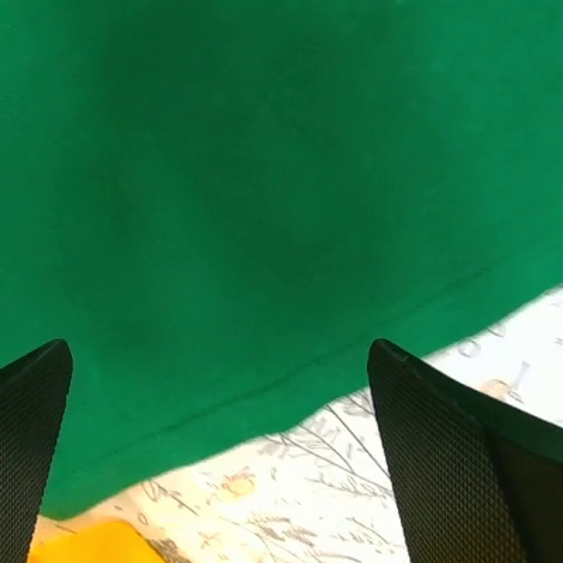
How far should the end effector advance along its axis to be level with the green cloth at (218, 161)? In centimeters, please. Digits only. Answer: 3.4
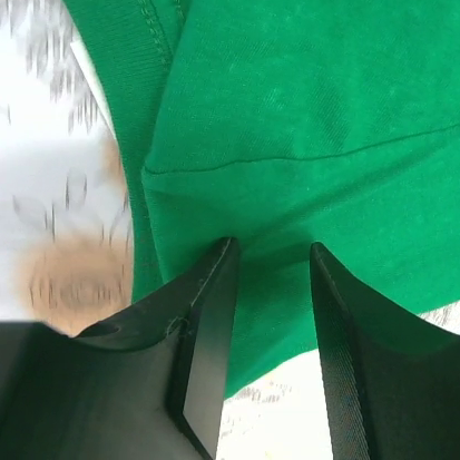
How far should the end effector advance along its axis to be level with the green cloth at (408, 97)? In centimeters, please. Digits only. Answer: 2.2
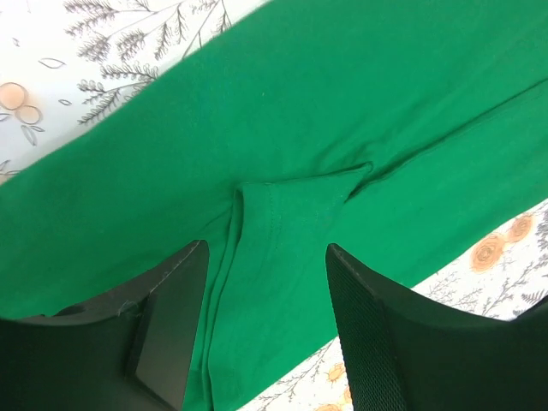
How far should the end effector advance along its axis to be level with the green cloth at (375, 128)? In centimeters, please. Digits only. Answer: 9.7
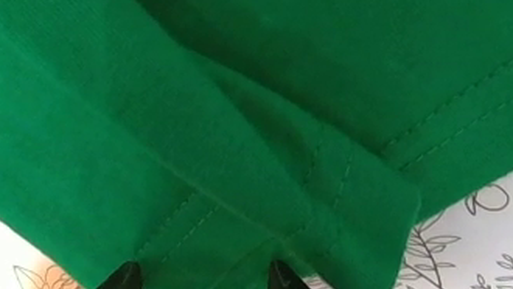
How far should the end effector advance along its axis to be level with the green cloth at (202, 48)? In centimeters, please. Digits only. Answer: 1.6
